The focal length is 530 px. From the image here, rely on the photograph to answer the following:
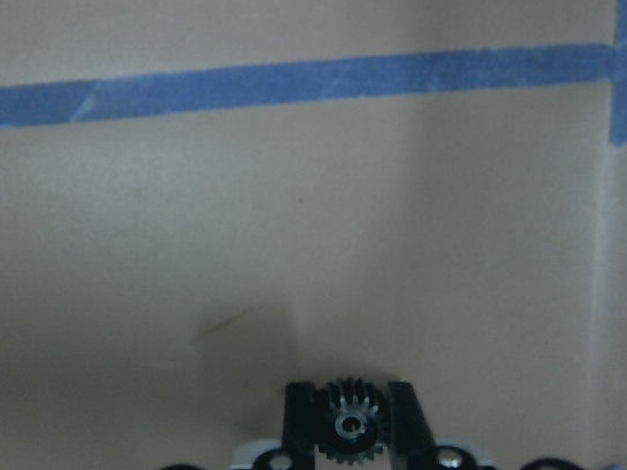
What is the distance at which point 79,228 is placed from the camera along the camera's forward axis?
139 mm

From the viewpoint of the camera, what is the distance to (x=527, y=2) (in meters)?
0.133

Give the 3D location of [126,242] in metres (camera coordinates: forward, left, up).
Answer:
(0.140, 0.049, -0.002)

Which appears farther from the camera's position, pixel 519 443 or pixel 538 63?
pixel 519 443

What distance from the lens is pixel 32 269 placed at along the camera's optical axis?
5.53 inches

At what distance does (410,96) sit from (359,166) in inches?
0.87

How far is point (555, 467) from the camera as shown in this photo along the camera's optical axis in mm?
108

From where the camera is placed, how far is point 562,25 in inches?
5.30

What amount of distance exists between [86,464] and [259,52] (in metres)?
0.127

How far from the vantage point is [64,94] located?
130 mm

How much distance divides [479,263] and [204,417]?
0.295 ft

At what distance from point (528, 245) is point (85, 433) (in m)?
0.137

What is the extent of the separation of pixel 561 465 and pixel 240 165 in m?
0.099

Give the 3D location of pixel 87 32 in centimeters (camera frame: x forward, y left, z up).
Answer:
(12.7, 5.5, 4.9)

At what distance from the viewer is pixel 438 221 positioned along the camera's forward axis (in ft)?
0.476

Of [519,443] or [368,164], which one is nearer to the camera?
[368,164]

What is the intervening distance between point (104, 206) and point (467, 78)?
0.326 feet

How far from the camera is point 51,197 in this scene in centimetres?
13.6

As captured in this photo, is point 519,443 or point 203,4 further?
point 519,443

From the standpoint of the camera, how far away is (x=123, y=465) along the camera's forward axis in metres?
0.156

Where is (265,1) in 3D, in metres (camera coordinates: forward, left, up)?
(0.128, 0.012, 0.057)
